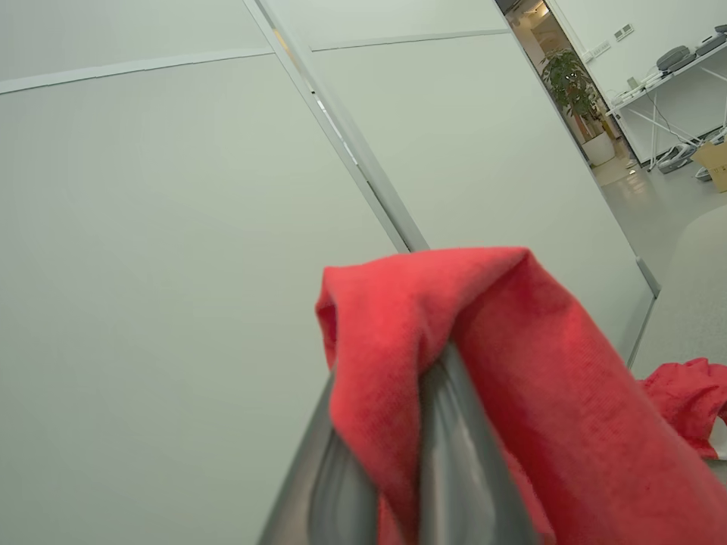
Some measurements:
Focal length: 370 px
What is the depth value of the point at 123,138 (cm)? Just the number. 53.1
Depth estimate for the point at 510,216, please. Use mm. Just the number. 975
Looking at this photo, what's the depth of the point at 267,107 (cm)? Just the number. 67.5
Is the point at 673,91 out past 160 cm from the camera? Yep
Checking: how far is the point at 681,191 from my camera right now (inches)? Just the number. 93.1
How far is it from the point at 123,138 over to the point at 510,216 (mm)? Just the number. 869
